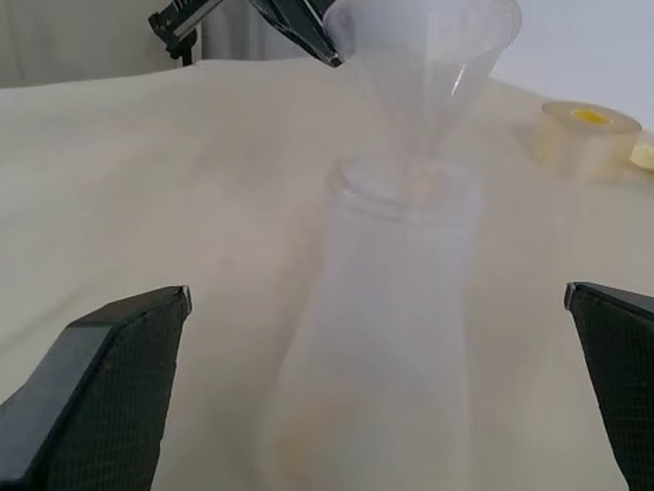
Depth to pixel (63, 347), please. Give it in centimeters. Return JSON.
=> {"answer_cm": 7.2}
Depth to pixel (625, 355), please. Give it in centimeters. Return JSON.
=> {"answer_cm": 8.0}
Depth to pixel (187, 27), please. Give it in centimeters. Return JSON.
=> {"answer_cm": 26.1}
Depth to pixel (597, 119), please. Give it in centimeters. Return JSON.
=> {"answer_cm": 55.0}
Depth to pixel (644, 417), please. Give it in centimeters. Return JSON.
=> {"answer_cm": 7.4}
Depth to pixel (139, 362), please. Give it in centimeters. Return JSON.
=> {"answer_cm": 7.9}
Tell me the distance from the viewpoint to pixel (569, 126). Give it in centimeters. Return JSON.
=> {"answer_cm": 51.9}
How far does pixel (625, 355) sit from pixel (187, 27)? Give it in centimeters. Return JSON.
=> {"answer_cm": 24.2}
